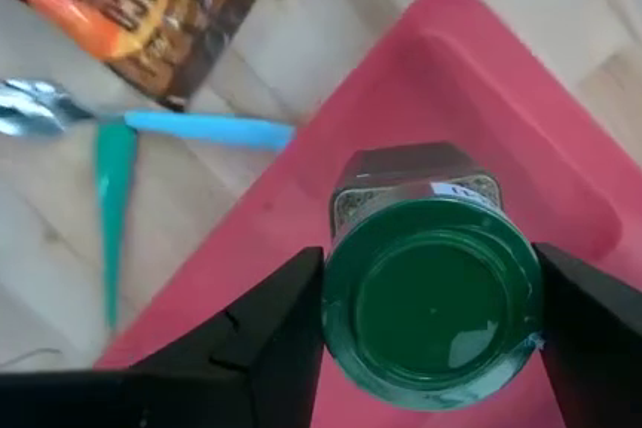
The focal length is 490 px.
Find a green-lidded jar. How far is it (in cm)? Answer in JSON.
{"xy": [433, 269], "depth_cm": 9.2}
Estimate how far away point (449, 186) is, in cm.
10.5
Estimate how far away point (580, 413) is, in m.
0.088
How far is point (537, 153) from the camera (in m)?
0.262
